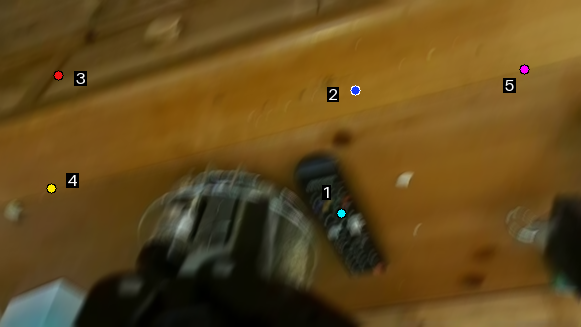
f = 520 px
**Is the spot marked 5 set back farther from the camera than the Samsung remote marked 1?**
no

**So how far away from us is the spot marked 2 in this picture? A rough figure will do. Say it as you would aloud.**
forty-two centimetres

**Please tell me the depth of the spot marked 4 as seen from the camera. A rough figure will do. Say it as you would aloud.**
fifty-four centimetres

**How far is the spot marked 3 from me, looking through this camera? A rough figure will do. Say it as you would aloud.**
sixty-two centimetres

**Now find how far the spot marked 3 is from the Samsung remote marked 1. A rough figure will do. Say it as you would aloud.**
thirty-seven centimetres

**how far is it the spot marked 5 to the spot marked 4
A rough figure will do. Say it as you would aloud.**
forty-six centimetres

